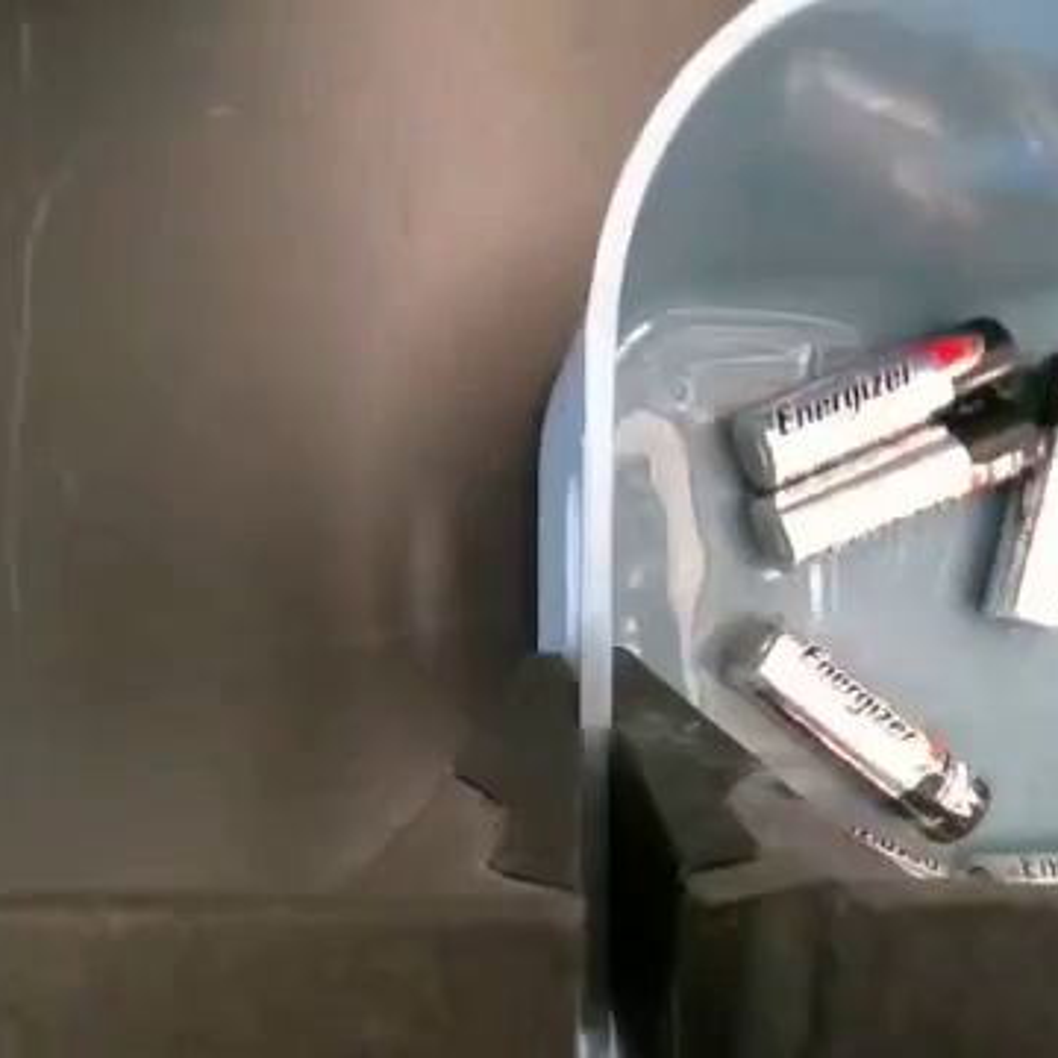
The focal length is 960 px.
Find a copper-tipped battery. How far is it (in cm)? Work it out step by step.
Pixel: (947, 459)
Opposite edges: (761, 547), (1032, 419)
Size in the image = √((1032 - 761)² + (547 - 419)²) = 300 px
True size ≈ 5.4 cm
Depth = focal length · true size / size in the image = 960 · 5.4 / 300 = 17.3 cm
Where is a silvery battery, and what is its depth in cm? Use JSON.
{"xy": [1053, 515], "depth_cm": 16.8}
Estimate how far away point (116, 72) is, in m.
0.155
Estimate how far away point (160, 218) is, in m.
0.156
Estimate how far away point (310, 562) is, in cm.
15.8
